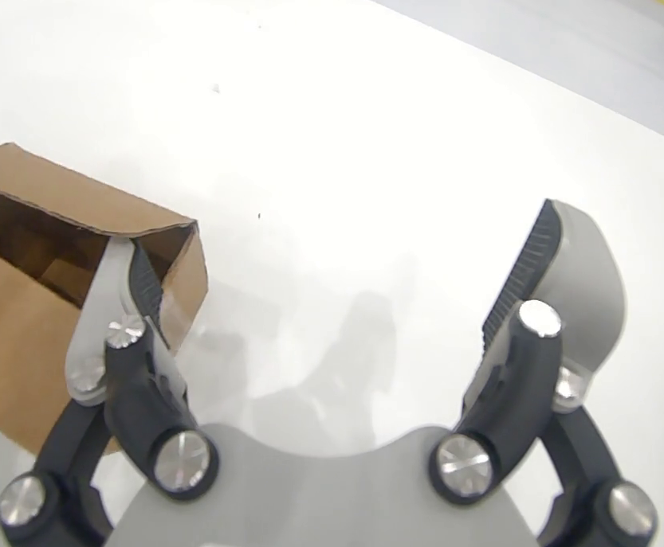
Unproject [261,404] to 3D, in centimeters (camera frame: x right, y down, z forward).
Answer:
(-3.3, 6.3, 20.0)

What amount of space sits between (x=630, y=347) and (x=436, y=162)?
0.182m

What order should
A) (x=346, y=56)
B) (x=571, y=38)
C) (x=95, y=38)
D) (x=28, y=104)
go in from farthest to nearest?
(x=571, y=38), (x=346, y=56), (x=95, y=38), (x=28, y=104)

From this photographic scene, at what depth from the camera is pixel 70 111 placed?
220 millimetres

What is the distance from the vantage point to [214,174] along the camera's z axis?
0.233 m

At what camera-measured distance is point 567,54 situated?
1.623 meters

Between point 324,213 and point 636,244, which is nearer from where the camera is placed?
point 324,213

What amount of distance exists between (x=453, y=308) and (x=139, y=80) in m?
0.260

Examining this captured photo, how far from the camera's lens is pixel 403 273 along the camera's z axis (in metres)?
0.245

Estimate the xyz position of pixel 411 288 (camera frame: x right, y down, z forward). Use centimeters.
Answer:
(5.1, 0.7, 24.3)

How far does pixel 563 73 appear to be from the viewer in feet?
5.124

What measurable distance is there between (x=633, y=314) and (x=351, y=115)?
24.9cm

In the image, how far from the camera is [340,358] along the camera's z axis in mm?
218

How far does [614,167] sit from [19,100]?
474 mm

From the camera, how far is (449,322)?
0.242 metres

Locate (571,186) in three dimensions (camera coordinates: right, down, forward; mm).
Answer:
(201, -72, 313)

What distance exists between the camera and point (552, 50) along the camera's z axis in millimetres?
1601

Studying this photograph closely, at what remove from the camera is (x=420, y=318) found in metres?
0.238

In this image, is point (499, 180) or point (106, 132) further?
point (499, 180)

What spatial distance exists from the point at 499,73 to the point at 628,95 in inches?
73.13

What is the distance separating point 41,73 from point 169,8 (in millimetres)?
114

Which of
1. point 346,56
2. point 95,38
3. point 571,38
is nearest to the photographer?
point 95,38

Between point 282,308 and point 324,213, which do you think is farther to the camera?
point 324,213
